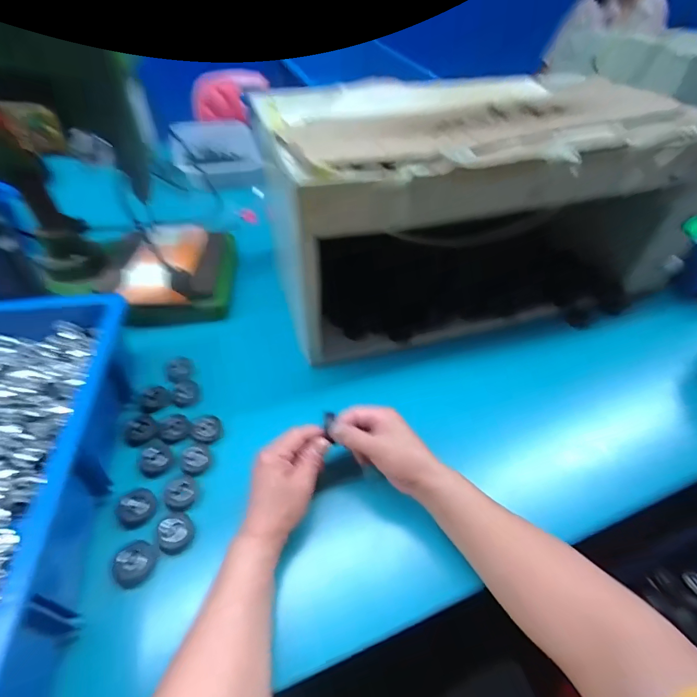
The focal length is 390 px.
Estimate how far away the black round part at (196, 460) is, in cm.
45.5
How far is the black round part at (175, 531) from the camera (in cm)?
39.5
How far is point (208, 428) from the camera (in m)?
0.48
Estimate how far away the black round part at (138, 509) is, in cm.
41.0
